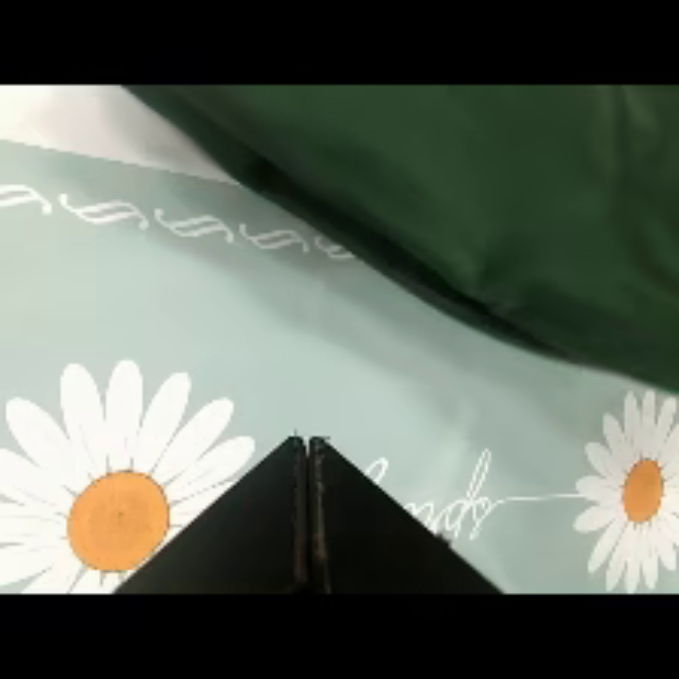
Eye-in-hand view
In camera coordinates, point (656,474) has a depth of 17.3in.
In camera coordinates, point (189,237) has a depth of 11.0in.
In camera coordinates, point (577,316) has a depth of 15.4in.
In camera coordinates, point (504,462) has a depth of 14.7in.
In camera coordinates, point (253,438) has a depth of 11.7in.
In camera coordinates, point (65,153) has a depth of 10.1in.
